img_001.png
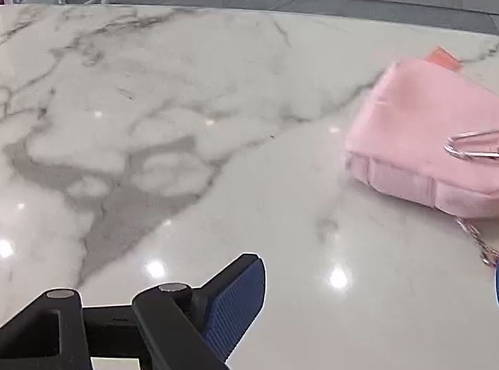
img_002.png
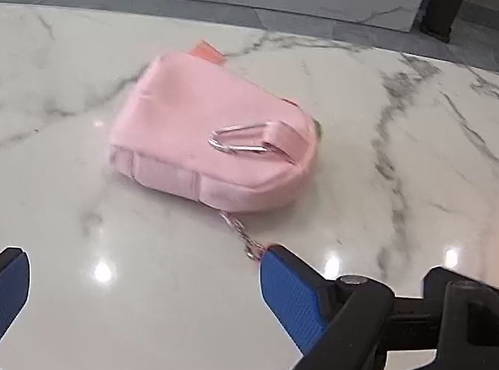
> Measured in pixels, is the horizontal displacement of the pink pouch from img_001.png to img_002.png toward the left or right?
left
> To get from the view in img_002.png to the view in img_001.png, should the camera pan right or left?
left
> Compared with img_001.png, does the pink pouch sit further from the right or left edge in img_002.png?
right
